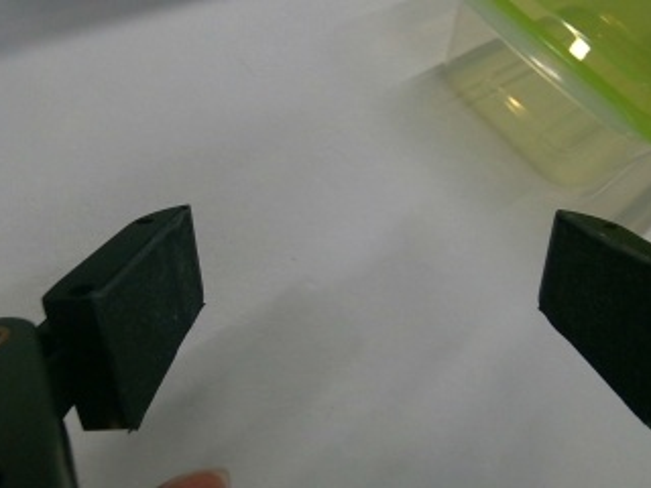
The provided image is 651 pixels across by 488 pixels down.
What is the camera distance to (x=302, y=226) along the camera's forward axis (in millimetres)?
152

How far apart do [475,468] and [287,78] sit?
158mm

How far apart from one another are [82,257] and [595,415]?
0.543 feet

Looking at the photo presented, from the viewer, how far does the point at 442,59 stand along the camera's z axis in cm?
20.9

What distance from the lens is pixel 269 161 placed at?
0.535ft

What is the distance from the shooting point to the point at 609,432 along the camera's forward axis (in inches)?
5.25

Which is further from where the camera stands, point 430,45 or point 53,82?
point 430,45

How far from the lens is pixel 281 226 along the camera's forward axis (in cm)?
15.0

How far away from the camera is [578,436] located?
0.131 m

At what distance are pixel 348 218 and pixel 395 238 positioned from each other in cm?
1.8

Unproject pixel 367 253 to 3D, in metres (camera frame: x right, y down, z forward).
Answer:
(0.014, 0.003, 0.151)

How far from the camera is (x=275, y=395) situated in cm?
12.4

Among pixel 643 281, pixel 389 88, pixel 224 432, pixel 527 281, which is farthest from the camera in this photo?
pixel 389 88

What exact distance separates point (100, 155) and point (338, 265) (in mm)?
89

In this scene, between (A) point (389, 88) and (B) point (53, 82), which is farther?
(A) point (389, 88)

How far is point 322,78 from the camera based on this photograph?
0.620 feet

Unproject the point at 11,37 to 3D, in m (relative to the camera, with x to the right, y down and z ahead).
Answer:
(-0.119, -0.078, 0.171)
